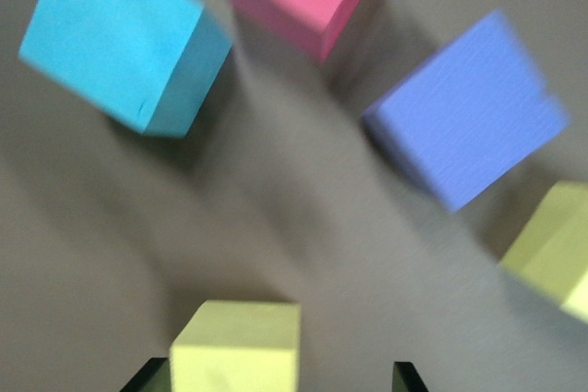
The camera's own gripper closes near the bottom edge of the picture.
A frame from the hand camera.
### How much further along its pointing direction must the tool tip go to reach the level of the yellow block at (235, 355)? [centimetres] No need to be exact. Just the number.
3

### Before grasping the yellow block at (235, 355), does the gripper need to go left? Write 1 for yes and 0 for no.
1

